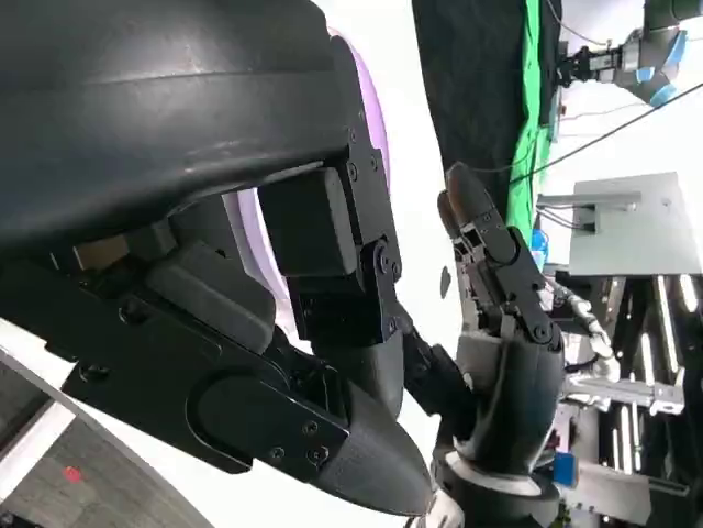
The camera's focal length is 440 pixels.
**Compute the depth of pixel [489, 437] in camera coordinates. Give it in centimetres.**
18.9

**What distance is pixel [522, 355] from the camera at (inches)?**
7.1

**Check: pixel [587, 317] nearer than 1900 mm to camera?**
Yes.

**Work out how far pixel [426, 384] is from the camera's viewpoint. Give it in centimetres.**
20.1

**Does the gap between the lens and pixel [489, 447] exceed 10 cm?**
Yes.

